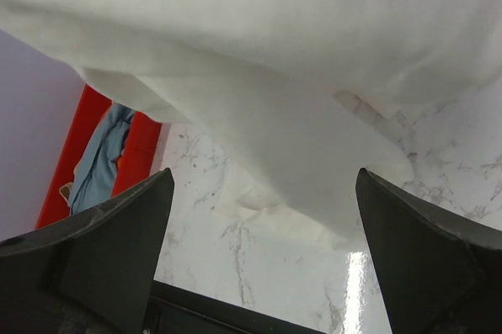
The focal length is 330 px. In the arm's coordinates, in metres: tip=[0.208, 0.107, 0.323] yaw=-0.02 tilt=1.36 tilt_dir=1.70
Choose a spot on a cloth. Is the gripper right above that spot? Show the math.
Cloth: at (226, 39)
Where the gripper would land: (416, 245)
Gap right in the picture: about 0.002 m
Gap up in the picture: about 0.058 m
Picture right, in the arm's axes = (cos(yaw), sin(yaw)) = (cos(-0.02), sin(-0.02)) = (1.000, -0.020)
Picture up, in the arm's axes = (-sin(yaw), cos(yaw)) = (0.020, 1.000)
Move = gap right * picture right + gap up * picture up = 0.002 * (1.000, -0.020) + 0.058 * (0.020, 1.000) = (0.003, 0.058) m
New position = tip + move = (0.208, 0.107) + (0.003, 0.058) = (0.211, 0.165) m
Distance to move = sqrt(0.003^2 + 0.058^2) = 0.058 m
Lined up (within 0.02 m)? 0.058 >= 0.02, so no
